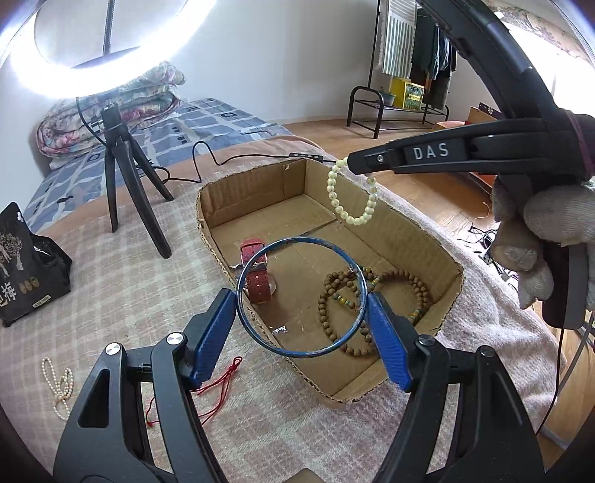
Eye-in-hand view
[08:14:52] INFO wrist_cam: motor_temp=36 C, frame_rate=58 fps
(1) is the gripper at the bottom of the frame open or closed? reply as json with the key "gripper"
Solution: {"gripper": "open"}
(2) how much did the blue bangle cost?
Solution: can't tell from the photo
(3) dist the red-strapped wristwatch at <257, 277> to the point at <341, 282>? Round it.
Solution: 9 centimeters
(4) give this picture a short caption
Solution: sorting jewelry with robot grippers
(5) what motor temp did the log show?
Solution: 36 C
